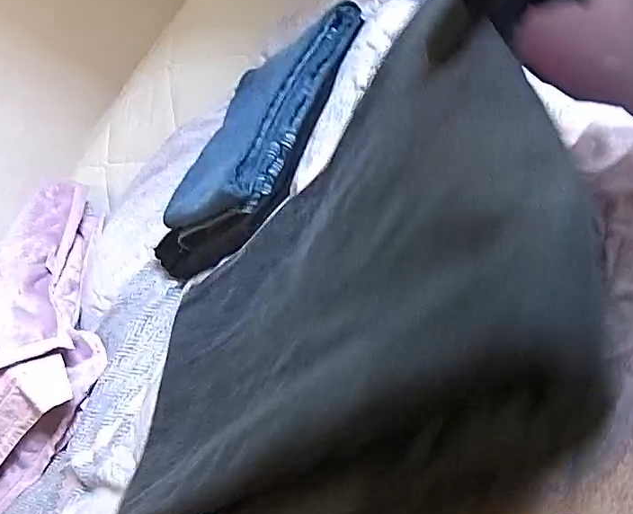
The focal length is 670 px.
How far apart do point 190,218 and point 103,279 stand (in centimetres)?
32.0

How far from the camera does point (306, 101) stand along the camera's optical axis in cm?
75.7

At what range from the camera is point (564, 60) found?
1021mm

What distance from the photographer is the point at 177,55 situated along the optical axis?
118.3 cm

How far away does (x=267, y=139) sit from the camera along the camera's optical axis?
0.743 metres

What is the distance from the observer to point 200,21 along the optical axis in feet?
3.837

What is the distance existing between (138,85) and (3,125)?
1.251 ft

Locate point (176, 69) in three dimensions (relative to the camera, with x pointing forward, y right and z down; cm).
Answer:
(117.9, -25.5, -34.6)

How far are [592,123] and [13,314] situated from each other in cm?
86.0

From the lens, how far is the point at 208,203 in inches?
29.32

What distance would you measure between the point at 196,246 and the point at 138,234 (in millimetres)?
254

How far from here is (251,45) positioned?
1.128 m

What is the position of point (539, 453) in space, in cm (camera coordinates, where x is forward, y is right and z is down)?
(20.7, 7.3, 6.4)

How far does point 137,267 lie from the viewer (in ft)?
3.245

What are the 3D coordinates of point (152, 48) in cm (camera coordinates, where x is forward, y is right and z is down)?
(123.0, -31.6, -40.7)

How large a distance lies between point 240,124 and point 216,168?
0.232 ft

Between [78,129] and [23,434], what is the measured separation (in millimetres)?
703

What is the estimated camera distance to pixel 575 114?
31.5cm
